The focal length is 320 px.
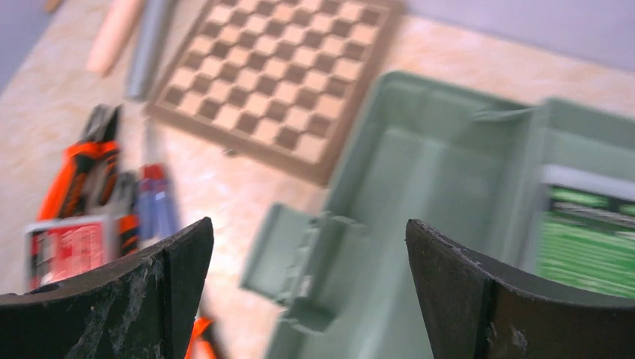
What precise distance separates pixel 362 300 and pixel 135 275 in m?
0.330

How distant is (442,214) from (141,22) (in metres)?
0.527

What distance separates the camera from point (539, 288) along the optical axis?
7.4 centimetres

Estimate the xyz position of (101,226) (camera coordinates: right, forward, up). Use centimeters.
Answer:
(-26.1, 38.6, -5.5)

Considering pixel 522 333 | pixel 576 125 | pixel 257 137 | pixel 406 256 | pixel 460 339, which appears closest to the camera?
pixel 522 333

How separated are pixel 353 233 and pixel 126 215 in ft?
0.999

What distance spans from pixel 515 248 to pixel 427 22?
370 mm

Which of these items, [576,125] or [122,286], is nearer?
[122,286]

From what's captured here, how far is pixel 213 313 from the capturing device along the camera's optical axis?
400mm

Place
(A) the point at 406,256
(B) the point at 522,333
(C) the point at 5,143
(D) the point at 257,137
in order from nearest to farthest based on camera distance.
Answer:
(B) the point at 522,333, (A) the point at 406,256, (D) the point at 257,137, (C) the point at 5,143

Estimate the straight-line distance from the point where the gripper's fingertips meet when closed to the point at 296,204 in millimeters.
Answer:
274

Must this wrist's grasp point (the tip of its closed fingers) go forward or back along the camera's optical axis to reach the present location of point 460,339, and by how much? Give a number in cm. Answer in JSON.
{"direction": "back", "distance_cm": 5.5}

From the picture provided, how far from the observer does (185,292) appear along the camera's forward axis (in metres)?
0.115

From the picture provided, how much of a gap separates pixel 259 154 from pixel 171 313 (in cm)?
32.6

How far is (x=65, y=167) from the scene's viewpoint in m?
0.454

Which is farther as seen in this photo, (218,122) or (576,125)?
(218,122)

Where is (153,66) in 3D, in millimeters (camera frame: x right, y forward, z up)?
(-254, 495, 177)

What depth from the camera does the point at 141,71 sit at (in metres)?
0.480

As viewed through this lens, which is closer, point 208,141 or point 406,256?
point 406,256

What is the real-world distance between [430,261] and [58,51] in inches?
27.25

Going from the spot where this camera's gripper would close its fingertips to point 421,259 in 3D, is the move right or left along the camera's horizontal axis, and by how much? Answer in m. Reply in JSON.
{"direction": "right", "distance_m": 0.045}

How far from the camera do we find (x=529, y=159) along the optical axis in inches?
9.18

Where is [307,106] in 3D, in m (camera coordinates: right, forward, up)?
(-0.014, 0.428, 0.099)

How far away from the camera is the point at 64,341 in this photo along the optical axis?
2.38 inches

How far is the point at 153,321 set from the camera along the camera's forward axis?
9.3 cm

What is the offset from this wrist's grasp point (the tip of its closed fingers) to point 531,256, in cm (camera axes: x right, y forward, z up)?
(14.8, 6.7, -3.0)

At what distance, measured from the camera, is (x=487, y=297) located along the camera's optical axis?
3.12 inches
